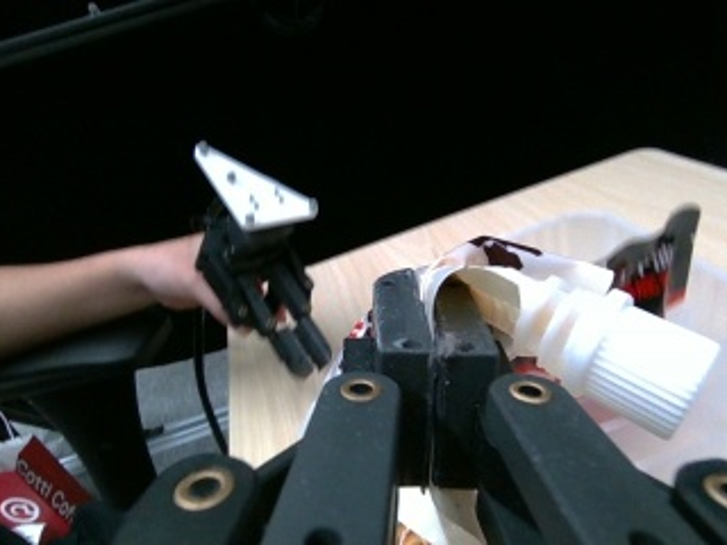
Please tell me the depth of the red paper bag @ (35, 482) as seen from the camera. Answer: The red paper bag @ (35, 482) is at a depth of 43.8 inches.
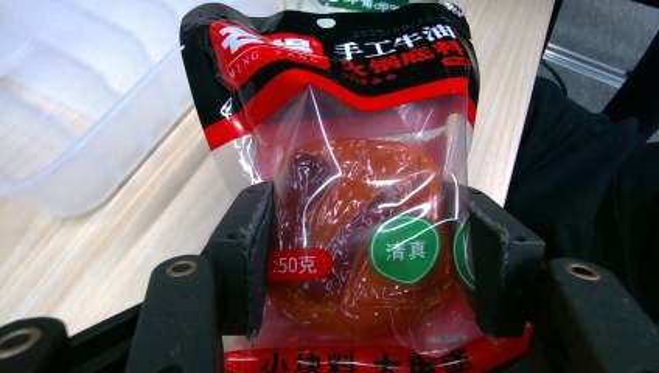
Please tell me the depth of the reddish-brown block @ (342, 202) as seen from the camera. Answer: The reddish-brown block @ (342, 202) is at a depth of 3.3 inches.
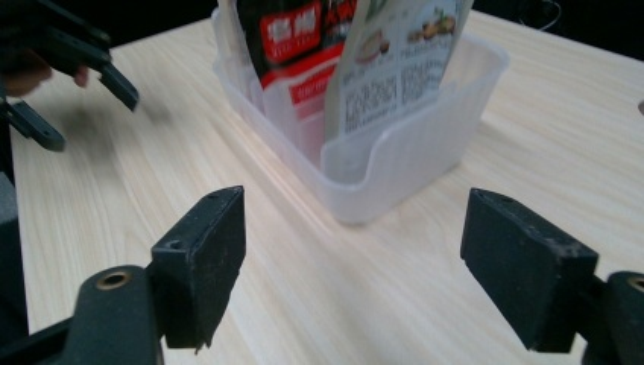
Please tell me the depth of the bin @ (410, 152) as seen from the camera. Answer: The bin @ (410, 152) is at a depth of 8.0 inches.
